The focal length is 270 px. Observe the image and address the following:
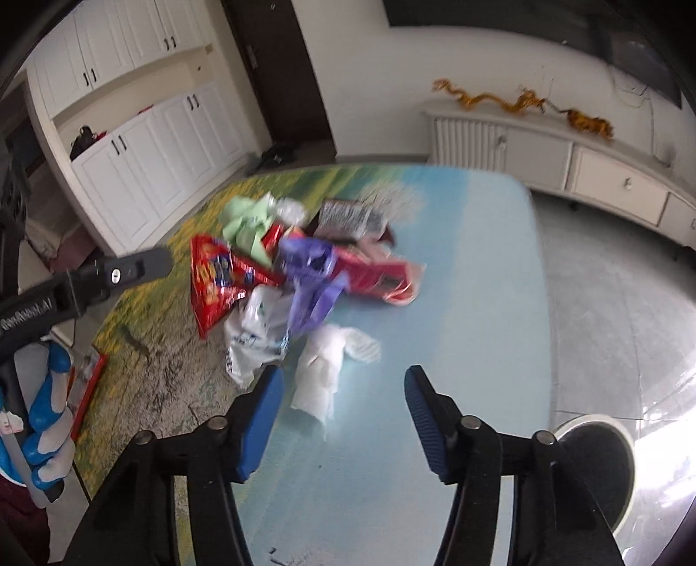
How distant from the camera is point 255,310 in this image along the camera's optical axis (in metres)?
0.177

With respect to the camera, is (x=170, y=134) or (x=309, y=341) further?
(x=170, y=134)

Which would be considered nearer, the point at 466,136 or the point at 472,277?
the point at 472,277

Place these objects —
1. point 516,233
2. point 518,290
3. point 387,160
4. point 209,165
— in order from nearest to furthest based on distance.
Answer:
point 518,290
point 516,233
point 387,160
point 209,165

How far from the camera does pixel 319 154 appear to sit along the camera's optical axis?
1.801 metres

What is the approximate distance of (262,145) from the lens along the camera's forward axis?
6.939 ft

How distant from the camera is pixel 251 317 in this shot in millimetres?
175

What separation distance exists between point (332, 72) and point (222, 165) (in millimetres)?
1352

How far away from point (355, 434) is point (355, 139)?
62.20 inches

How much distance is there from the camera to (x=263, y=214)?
265 millimetres

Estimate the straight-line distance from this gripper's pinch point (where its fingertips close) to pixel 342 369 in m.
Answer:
0.063

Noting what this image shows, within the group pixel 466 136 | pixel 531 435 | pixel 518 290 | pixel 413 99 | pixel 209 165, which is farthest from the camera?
pixel 209 165

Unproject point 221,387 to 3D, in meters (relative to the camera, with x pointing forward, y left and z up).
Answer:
(0.203, 0.104, -0.071)

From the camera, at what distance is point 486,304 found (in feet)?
0.636

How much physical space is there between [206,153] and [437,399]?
7.862ft

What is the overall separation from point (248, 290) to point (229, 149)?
2390 mm

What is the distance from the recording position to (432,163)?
1005 millimetres

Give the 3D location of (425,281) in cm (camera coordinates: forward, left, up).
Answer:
(22.4, -7.1, 1.9)

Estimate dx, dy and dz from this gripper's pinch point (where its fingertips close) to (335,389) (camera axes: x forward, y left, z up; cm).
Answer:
(4.7, 0.7, -2.2)

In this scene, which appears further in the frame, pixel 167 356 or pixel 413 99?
pixel 413 99

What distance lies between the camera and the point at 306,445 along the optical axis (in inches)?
6.32

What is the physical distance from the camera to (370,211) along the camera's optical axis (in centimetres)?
24.7

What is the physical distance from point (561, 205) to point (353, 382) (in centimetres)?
138.6

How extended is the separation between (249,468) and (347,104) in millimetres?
1585

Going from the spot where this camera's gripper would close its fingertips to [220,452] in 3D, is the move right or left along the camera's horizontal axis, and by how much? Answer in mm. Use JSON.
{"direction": "left", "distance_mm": 36}

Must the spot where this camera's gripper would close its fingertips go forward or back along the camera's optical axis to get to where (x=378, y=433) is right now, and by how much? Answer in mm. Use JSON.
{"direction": "forward", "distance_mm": 27}

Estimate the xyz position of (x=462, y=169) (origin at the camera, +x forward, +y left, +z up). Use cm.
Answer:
(33.2, -17.5, 19.8)
